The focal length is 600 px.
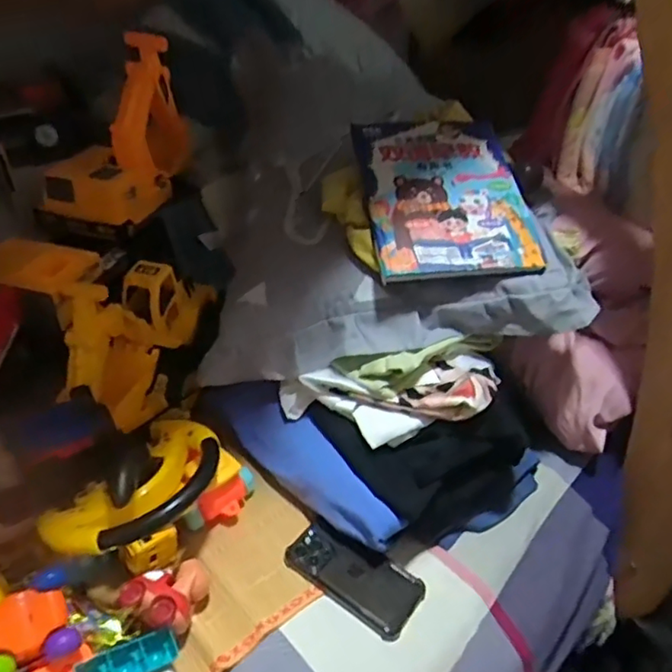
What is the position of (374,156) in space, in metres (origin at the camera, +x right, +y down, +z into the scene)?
(0.050, -0.233, 0.774)

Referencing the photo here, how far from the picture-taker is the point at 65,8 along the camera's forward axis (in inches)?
46.07

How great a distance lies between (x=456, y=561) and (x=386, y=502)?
112mm

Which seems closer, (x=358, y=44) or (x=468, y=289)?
(x=468, y=289)

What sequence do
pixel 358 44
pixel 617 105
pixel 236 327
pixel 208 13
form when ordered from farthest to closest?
pixel 358 44, pixel 208 13, pixel 617 105, pixel 236 327

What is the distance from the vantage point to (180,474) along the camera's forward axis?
0.659 m

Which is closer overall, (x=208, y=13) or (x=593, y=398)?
(x=593, y=398)

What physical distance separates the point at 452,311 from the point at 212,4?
90.6 cm

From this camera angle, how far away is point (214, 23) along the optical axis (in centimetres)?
122.4

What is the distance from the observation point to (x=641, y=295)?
760 millimetres

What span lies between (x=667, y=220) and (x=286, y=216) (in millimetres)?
468

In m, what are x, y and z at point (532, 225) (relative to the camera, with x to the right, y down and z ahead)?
(0.238, -0.133, 0.721)

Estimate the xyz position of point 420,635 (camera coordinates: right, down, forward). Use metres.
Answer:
(0.085, 0.301, 0.598)

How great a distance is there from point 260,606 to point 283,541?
85mm

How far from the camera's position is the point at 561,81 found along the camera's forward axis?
94.6 cm

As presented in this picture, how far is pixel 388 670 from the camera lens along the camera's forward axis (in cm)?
57.6

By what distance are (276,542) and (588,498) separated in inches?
15.73

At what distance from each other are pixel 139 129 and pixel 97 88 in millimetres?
306

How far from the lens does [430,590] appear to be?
0.638m

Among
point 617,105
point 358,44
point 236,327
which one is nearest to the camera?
point 236,327

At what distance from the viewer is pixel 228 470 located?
0.678 m

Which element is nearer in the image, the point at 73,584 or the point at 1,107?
the point at 73,584

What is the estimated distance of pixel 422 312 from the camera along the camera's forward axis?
701mm
